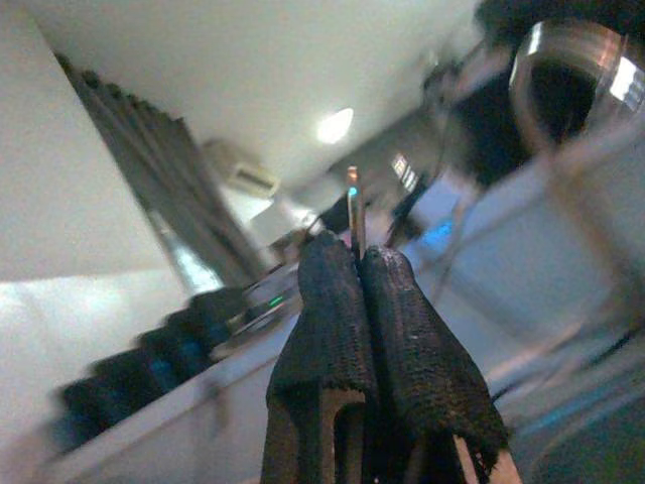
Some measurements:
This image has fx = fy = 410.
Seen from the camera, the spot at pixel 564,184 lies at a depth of 17.5 inches.
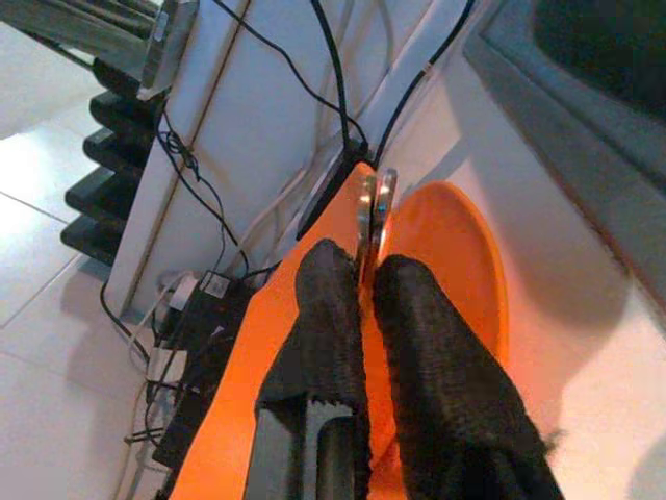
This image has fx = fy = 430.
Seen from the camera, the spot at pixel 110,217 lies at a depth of 25.4 inches.
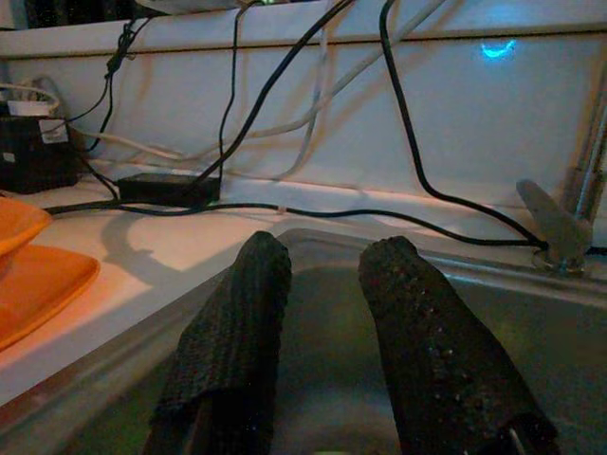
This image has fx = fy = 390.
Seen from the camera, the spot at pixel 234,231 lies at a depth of 16.6 inches.
